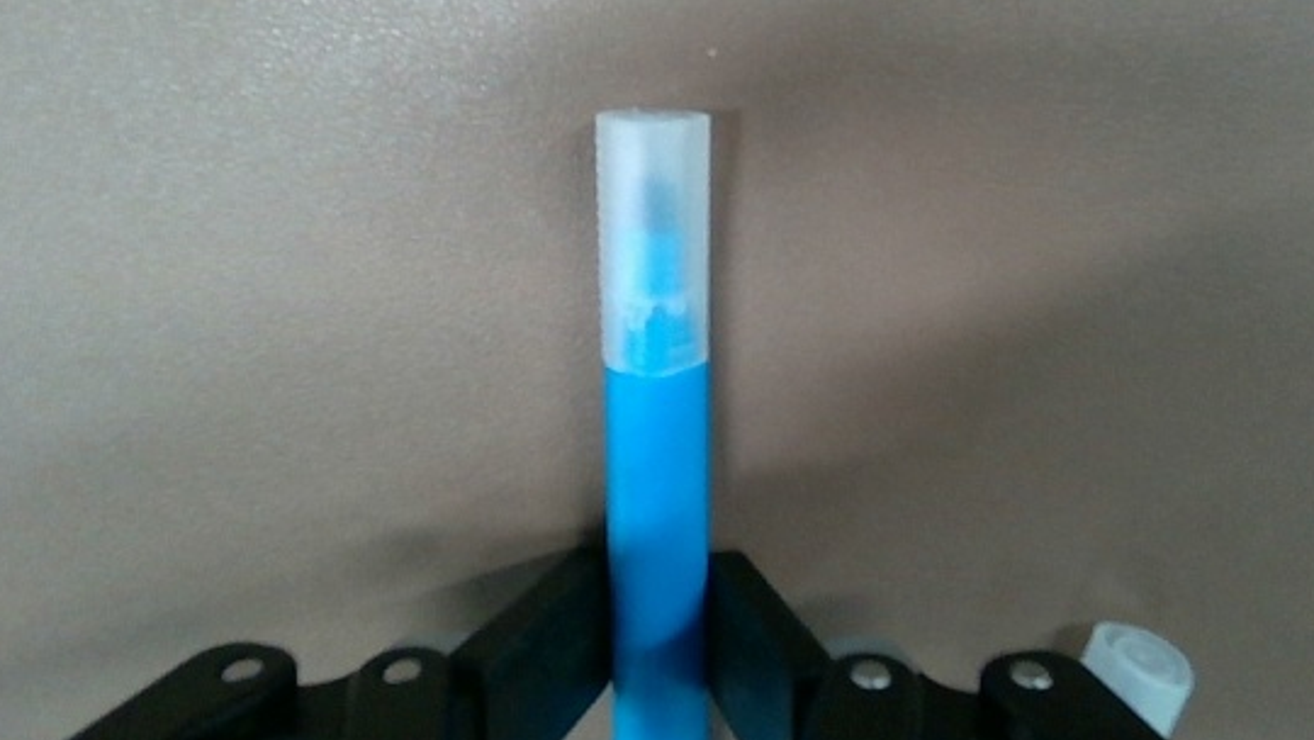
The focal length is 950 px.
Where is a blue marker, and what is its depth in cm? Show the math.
Pixel: (655, 154)
Edge pixels: (607, 473), (706, 473)
Span in the image = 706 − 607 = 99 px
Actual span ≈ 1.4 cm
Depth = focal length × actual span ÷ span in the image = 950 × 1.4 ÷ 99 = 13.4 cm
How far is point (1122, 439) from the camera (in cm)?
14.5
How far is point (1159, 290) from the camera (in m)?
0.139
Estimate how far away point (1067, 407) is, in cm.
14.4
